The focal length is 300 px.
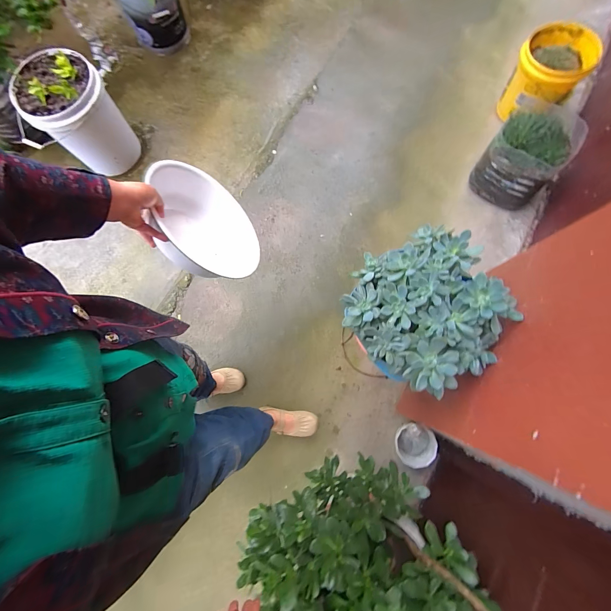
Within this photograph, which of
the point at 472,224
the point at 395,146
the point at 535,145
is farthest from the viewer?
the point at 395,146

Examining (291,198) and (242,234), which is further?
(291,198)

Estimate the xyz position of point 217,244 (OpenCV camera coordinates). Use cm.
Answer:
(-22.9, -16.0, 79.0)

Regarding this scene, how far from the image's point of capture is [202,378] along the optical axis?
0.942 meters

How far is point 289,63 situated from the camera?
1.596 metres

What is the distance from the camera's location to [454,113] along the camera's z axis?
4.983 feet

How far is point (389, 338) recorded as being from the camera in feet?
2.162

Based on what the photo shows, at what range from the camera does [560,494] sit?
0.545 metres

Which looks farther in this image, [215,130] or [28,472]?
[215,130]

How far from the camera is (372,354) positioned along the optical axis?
26.78 inches

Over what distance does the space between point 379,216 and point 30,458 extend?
52.82 inches

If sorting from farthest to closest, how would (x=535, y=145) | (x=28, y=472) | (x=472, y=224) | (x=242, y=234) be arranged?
(x=472, y=224), (x=535, y=145), (x=242, y=234), (x=28, y=472)

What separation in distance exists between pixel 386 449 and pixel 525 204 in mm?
1181

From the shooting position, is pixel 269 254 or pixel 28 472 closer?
pixel 28 472

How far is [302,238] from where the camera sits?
134.0 cm

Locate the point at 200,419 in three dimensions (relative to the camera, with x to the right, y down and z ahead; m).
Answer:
(-0.241, 0.260, 0.691)

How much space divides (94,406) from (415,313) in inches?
23.05

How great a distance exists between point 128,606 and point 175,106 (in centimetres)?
213.4

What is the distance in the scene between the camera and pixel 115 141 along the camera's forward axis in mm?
1332

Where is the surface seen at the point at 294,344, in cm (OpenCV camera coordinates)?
(-4.6, 16.0, 123.3)

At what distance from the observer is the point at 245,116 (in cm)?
157.8

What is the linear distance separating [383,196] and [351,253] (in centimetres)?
31.8

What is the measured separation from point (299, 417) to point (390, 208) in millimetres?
959
